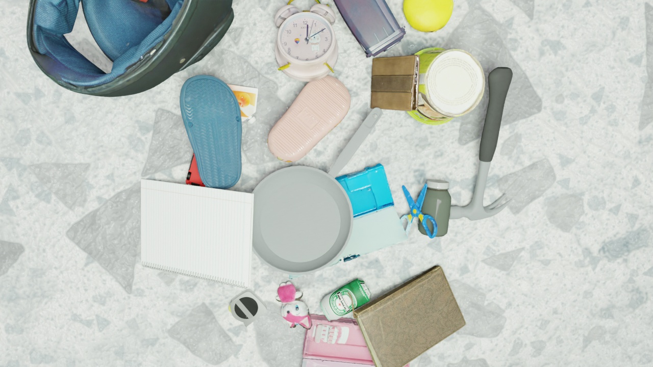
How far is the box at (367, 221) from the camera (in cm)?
92.2
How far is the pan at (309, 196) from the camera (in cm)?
87.5
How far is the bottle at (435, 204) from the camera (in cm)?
93.7
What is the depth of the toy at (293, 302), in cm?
95.3
